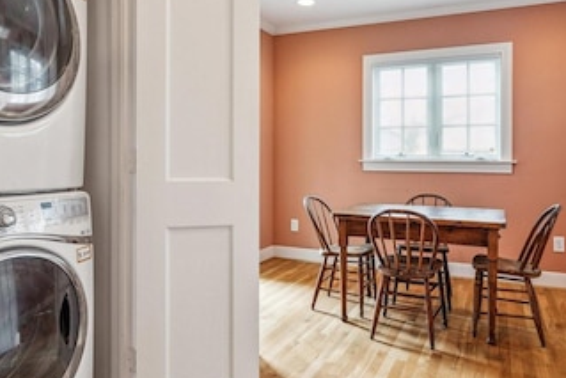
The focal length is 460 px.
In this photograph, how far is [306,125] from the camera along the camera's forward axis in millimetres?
4976

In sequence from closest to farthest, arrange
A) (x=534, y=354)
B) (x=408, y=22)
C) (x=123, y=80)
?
(x=123, y=80)
(x=534, y=354)
(x=408, y=22)

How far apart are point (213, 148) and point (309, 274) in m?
2.94

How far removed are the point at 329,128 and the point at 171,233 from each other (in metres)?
3.39

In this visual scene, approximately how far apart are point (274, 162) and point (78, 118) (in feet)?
11.9

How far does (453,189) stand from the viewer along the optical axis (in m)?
4.31

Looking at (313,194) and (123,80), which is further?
(313,194)

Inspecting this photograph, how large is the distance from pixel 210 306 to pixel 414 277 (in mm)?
1473

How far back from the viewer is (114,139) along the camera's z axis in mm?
1703

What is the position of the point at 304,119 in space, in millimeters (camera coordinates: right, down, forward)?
(233, -755, 4979)

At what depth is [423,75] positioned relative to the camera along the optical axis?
443 cm

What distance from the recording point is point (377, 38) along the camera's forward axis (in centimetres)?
460

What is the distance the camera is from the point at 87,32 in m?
1.73

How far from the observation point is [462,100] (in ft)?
14.1

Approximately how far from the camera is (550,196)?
13.0ft

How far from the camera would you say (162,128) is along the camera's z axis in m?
1.64

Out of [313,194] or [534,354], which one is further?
[313,194]

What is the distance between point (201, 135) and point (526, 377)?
2.00 m

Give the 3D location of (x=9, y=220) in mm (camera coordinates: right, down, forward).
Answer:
(-761, 87, 1303)

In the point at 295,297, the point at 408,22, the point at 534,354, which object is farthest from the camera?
the point at 408,22

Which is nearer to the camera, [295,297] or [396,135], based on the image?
[295,297]

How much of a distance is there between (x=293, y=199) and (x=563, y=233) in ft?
8.41

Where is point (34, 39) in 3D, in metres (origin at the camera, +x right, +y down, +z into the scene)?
(-0.75, -0.45, 1.41)
